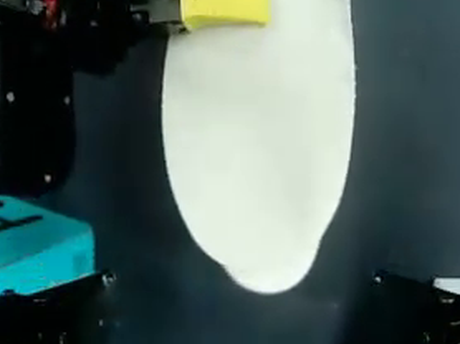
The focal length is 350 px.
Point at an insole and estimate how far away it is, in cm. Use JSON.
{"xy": [257, 81], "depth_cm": 14.4}
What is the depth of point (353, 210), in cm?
30.4
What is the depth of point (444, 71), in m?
0.281
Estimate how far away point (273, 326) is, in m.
0.323
